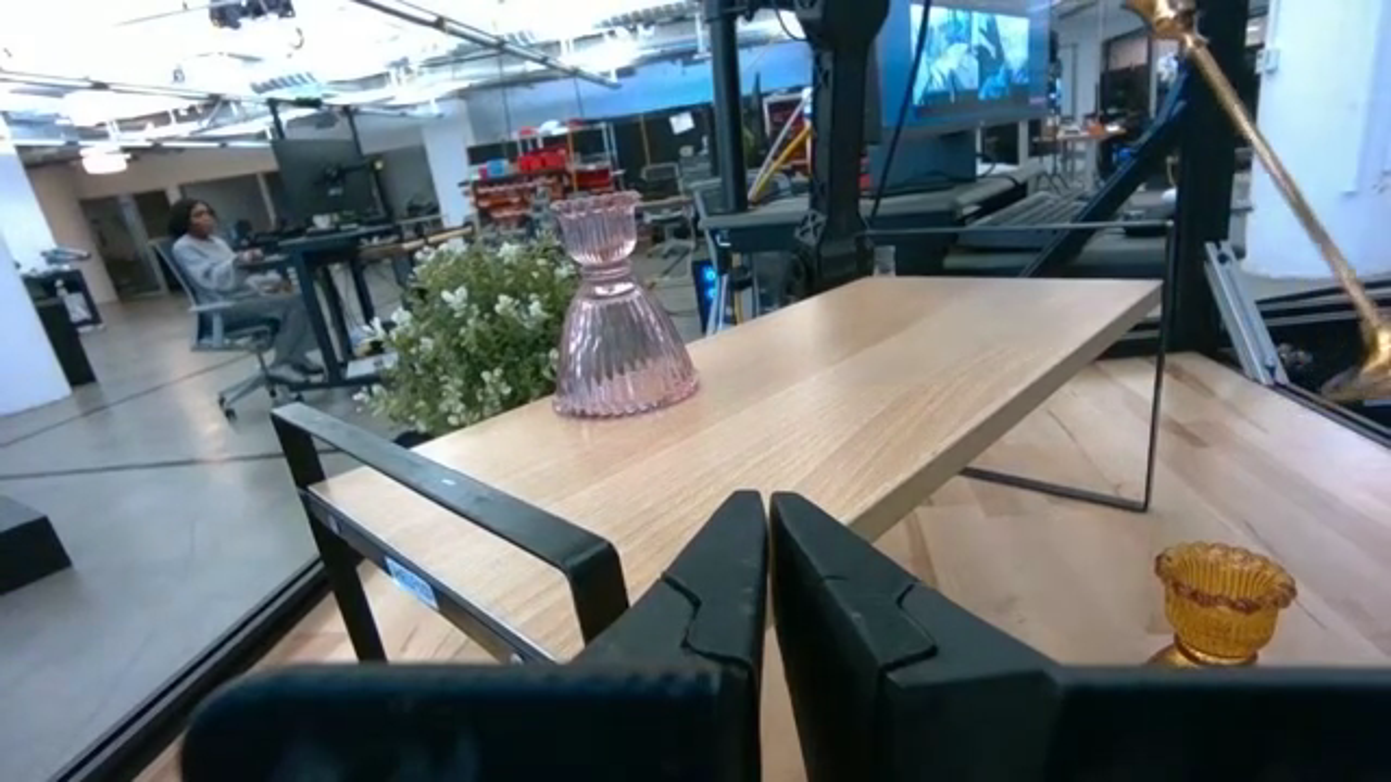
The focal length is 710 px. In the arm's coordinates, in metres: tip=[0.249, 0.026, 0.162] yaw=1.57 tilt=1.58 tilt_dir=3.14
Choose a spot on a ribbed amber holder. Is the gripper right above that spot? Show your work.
Ribbed amber holder: pixel (1229, 589)
Going straight down, the gripper lands at: (799, 777)
Gap right in the image: about 0.158 m
Gap up in the image: about 0.109 m
Image right, in the arm's axes = (cos(yaw), sin(yaw)) = (cos(1.57), sin(1.57)) = (0.001, 1.000)
Image up, in the arm's axes = (-sin(yaw), cos(yaw)) = (-1.000, 0.001)
Move = gap right * image right + gap up * image up = 0.158 * (0.001, 1.000) + 0.109 * (-1.000, 0.001) = (-0.109, 0.158) m
Target = tip + move = (0.249, 0.026) + (-0.109, 0.158) = (0.140, 0.184) m
Length of the move = sqrt((-0.109)^2 + 0.158^2) = 0.192 m
Lined up (within 0.02 m)? 0.192 >= 0.02, so no
